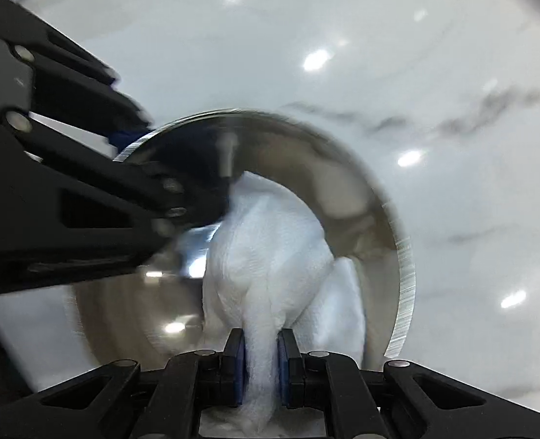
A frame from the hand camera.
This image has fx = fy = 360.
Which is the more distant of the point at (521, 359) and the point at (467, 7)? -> The point at (467, 7).
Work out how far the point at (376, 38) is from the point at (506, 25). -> Approx. 15.6 cm.
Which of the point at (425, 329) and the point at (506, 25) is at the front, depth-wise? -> The point at (425, 329).
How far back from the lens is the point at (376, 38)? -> Approx. 23.0 cm.
